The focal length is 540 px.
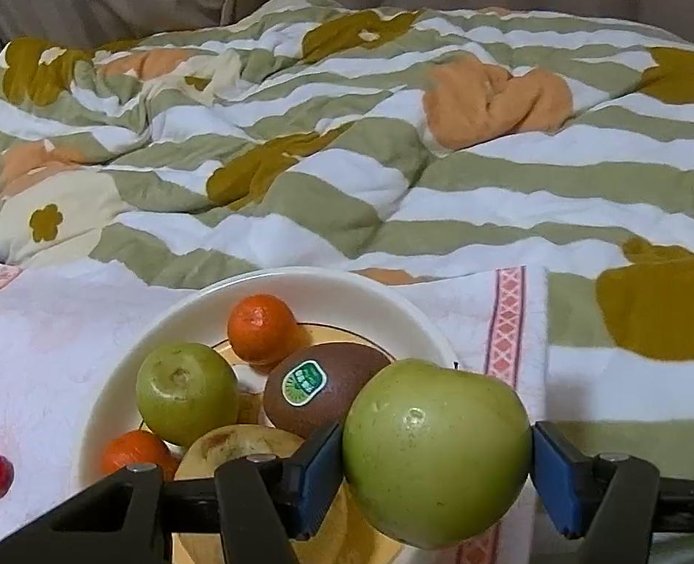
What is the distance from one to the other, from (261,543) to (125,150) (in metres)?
0.997

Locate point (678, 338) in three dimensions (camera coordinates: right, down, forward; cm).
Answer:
(24.6, 4.1, 35.3)

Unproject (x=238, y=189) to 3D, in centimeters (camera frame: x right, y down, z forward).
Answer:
(-15.1, -12.7, 74.0)

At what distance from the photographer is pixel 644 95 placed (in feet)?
2.340

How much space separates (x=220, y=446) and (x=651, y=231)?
522 millimetres

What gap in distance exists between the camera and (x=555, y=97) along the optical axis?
0.716m

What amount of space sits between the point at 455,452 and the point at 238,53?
107.5 centimetres

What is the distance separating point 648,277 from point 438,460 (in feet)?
1.222

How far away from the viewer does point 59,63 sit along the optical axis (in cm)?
101.9

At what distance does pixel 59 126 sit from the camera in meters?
0.977

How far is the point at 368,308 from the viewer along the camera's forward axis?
0.920ft

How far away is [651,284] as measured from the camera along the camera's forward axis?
1.315 ft

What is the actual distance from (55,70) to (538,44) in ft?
3.261

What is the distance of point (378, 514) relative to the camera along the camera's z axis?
0.122 meters

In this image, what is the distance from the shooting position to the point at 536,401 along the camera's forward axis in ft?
0.808

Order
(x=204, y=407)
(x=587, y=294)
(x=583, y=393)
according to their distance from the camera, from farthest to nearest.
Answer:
(x=587, y=294) > (x=583, y=393) > (x=204, y=407)

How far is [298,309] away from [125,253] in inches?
19.84

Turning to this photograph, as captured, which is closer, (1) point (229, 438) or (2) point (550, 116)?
(1) point (229, 438)

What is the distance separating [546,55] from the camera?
85.3cm

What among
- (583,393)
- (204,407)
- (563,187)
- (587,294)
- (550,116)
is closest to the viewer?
(204,407)

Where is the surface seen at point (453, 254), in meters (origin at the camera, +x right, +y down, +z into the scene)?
(0.110, -0.029, 0.565)

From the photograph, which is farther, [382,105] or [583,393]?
[382,105]

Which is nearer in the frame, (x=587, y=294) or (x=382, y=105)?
(x=587, y=294)
